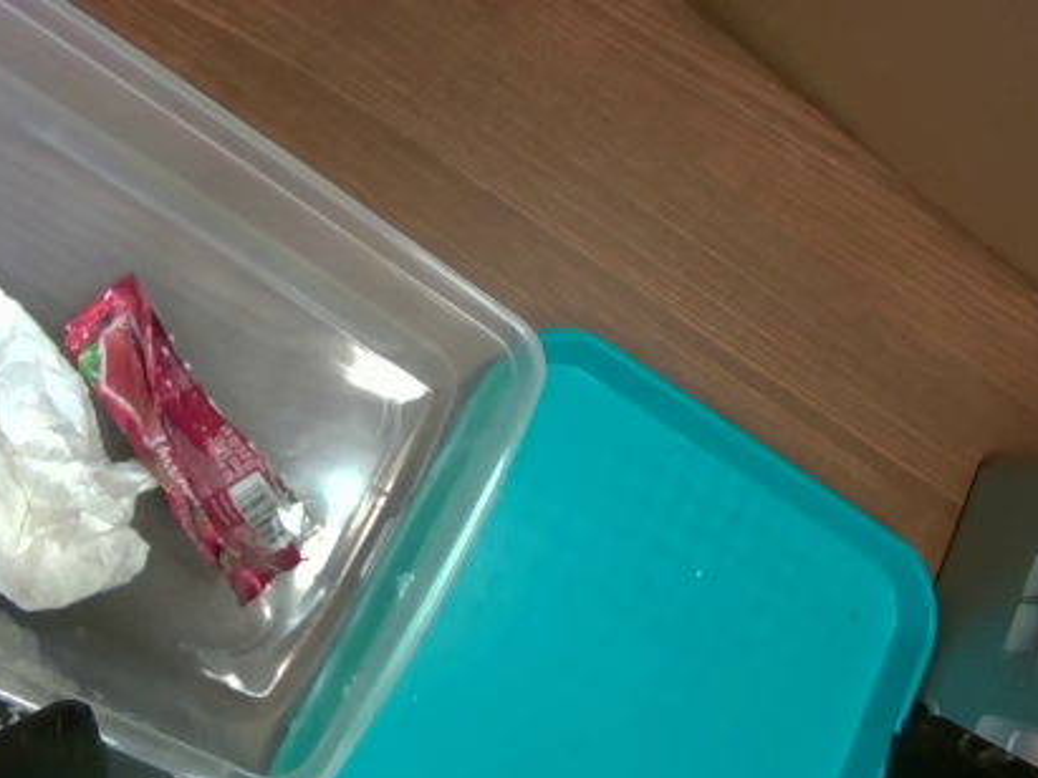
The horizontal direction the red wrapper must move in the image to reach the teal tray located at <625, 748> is right.
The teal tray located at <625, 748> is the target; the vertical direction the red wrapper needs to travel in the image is down.
